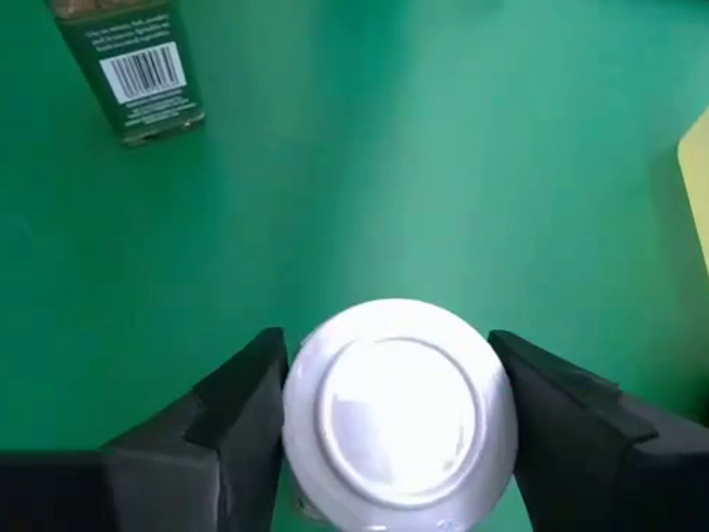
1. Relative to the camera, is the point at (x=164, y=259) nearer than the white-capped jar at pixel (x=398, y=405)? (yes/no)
No.
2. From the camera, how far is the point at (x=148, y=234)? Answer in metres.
Approx. 0.22 metres.
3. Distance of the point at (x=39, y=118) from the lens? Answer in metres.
Approx. 0.23 metres.
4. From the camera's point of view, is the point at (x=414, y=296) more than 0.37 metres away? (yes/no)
No.
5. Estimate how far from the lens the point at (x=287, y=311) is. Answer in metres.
Approx. 0.21 metres.
